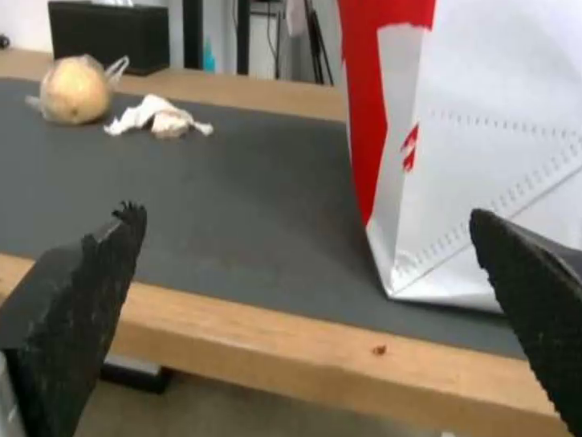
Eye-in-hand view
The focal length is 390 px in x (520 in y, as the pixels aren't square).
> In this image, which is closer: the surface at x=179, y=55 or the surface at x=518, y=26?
surface at x=518, y=26
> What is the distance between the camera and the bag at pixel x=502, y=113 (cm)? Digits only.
23.6
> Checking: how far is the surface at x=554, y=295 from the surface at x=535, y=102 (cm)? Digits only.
17.4
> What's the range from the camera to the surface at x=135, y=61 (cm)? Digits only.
76.2
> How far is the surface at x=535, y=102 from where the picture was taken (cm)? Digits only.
23.2
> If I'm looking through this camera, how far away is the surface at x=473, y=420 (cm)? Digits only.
23.6
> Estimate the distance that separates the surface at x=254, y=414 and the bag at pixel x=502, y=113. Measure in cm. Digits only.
107.7
